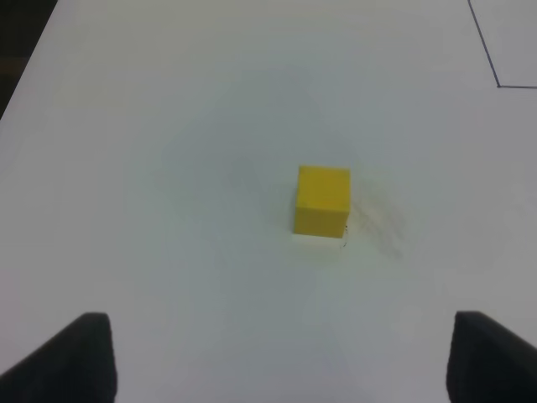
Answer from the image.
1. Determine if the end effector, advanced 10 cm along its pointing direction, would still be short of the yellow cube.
Yes
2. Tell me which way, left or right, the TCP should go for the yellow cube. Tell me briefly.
Relative to my fingers, the yellow cube is on my right.
